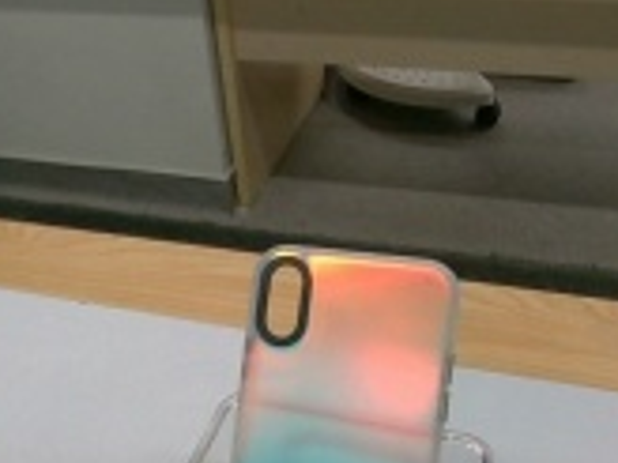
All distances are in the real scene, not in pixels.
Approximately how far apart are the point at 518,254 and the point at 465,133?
488mm

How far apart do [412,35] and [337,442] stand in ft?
4.09

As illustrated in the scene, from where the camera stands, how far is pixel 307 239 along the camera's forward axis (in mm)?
1649

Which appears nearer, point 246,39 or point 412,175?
point 246,39

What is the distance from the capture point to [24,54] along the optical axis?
5.485ft

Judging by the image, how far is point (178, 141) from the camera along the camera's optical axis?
1.70 meters

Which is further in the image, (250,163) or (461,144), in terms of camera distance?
(461,144)

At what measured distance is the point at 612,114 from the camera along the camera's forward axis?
2.01 m

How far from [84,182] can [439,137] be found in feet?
2.71

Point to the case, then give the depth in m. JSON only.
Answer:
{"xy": [341, 453], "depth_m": 0.282}

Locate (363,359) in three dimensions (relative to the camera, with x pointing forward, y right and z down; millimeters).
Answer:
(283, 19, 45)

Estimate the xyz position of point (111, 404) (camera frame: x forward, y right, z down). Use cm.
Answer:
(40.6, -10.1, 8.8)

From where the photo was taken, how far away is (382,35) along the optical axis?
1463 mm

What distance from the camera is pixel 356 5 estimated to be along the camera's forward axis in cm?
144.3

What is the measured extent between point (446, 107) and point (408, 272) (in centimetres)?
173.5

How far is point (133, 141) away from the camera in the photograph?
1.73m

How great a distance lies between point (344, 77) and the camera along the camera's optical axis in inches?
80.85

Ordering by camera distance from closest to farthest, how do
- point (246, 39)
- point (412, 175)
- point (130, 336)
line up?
point (130, 336) < point (246, 39) < point (412, 175)
